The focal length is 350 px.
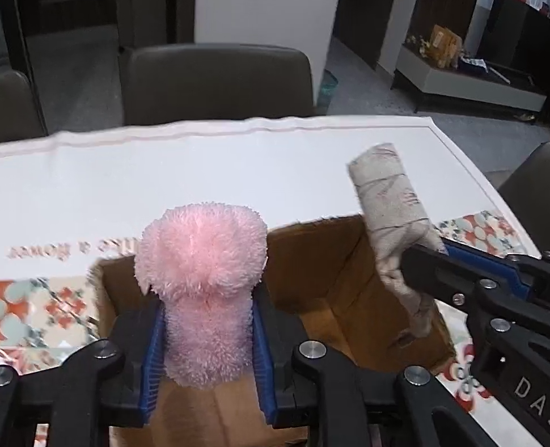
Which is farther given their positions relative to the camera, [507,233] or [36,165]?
[507,233]

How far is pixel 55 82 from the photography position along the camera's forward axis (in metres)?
1.897

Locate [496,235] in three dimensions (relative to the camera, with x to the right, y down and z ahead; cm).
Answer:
(41.8, 3.1, 55.6)

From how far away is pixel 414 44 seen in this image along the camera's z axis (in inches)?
88.73

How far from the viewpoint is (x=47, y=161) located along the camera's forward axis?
47.9 centimetres

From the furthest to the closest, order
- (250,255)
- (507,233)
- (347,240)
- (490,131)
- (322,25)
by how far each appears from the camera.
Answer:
1. (490,131)
2. (322,25)
3. (507,233)
4. (347,240)
5. (250,255)

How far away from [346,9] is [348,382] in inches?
147.10

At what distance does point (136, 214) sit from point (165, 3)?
118.6cm

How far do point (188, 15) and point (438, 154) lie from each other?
1028 mm

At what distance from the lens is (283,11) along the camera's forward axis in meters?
1.229

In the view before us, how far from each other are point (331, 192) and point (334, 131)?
0.580 ft

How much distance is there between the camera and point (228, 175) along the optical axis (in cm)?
53.1

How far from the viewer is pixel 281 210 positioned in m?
0.501

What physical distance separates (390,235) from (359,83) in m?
2.725

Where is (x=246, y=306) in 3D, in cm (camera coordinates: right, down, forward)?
(-0.8, 2.4, 10.0)

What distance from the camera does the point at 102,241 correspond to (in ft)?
1.339

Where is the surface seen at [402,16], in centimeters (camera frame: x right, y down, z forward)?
(109.1, -157.8, 229.2)

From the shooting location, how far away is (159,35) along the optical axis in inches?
51.48

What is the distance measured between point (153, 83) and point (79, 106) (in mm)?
1546

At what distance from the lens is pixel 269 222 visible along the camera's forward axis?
482 millimetres

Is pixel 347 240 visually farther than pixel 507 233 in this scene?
No

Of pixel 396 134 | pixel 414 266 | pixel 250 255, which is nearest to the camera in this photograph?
pixel 250 255

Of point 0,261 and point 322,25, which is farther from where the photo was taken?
point 322,25
